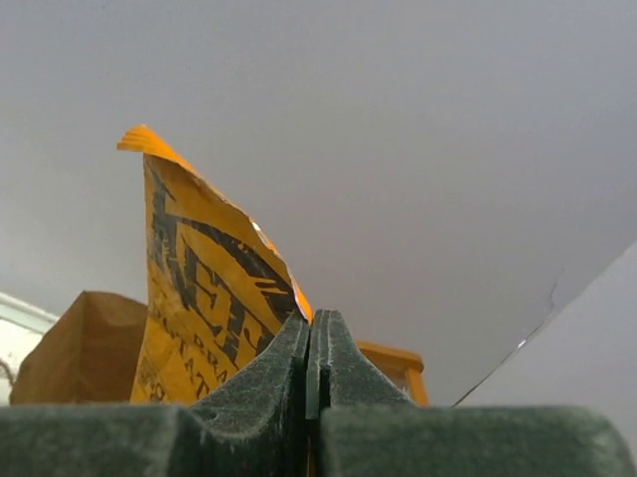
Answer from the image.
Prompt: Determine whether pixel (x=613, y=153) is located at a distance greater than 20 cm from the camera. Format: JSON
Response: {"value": true}

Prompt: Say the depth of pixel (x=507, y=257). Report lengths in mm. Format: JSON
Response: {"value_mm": 590}

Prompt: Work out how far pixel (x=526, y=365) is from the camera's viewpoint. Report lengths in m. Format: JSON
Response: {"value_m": 0.637}

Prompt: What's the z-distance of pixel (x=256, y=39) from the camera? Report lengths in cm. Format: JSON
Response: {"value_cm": 49.3}

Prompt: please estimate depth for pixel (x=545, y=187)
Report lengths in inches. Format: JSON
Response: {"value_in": 21.0}

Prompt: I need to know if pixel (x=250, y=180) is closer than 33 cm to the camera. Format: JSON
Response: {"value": false}

